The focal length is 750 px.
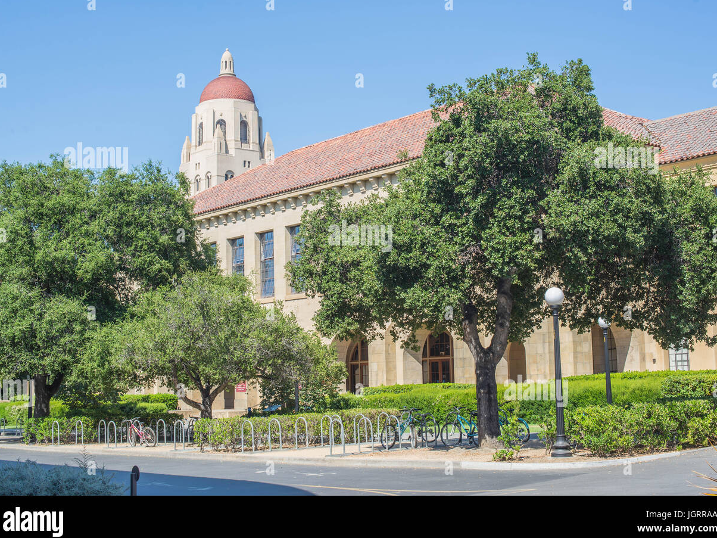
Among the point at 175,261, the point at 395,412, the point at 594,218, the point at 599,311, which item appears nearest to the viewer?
the point at 594,218

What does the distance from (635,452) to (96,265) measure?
20.0 meters

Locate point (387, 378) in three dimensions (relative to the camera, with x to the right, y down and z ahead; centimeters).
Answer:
(146, 544, 3735)

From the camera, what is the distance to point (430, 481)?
561 inches

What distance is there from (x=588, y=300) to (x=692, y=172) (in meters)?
6.88

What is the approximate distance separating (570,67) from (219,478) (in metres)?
12.6

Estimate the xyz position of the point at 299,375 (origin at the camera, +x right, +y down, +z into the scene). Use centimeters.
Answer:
(-195, 350, 2475)

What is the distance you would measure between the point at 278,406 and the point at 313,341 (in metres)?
13.9

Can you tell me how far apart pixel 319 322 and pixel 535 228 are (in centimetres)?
838

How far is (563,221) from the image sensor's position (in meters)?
16.0

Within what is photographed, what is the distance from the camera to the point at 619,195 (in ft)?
54.7

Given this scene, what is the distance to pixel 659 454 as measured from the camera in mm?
15912

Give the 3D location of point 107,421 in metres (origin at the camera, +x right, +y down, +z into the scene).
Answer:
(-9.73, 5.91, 29.24)

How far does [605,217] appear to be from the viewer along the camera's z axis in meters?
16.0

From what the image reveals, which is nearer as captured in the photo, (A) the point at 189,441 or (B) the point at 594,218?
(B) the point at 594,218

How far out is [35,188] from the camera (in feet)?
99.2

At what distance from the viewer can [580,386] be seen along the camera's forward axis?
26840 mm

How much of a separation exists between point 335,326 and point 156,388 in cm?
3127

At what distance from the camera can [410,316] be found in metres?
21.5

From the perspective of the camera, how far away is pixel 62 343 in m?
27.2
